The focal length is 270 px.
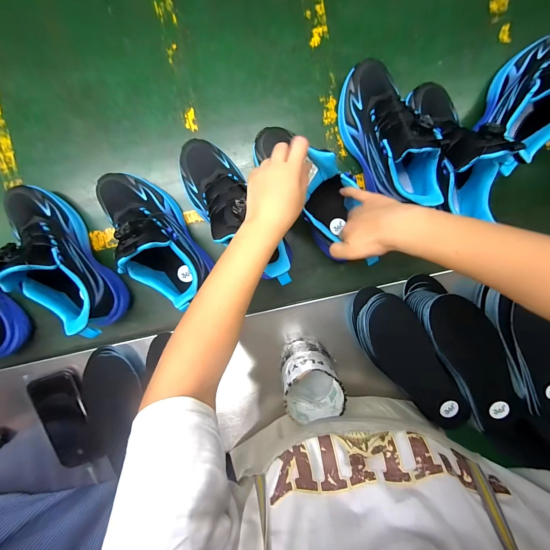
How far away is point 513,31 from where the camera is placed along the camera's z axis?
0.466 meters

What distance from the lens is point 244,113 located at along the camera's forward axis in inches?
17.83

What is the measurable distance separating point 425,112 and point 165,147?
0.412 metres

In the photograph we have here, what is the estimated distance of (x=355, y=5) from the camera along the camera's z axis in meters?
0.444

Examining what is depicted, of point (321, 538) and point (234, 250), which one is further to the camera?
point (234, 250)

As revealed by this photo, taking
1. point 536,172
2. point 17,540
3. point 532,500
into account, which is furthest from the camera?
point 536,172

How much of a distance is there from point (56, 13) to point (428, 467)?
75.5 centimetres

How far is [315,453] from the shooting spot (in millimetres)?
239

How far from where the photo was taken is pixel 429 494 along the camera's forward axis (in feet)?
0.644

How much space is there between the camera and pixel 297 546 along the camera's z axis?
0.607 ft

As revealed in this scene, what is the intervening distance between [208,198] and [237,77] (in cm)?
22.3

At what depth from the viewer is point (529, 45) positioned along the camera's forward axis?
0.437 metres

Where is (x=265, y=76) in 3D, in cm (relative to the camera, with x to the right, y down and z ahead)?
(-1.6, -32.7, 45.0)

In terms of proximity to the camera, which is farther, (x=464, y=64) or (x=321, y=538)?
(x=464, y=64)

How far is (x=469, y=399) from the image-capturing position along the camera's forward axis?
15.87 inches

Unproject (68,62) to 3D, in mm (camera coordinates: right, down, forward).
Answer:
(-331, -342, 438)

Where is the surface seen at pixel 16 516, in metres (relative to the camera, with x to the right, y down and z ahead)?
(-0.421, 0.392, 0.444)

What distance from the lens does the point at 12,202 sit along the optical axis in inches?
16.02

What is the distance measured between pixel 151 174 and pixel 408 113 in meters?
0.405

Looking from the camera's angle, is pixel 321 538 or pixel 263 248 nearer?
pixel 321 538

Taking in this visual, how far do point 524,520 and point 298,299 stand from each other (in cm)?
35.0

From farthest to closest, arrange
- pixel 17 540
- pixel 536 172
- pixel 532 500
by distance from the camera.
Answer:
pixel 536 172, pixel 17 540, pixel 532 500

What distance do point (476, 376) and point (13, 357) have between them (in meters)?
0.728
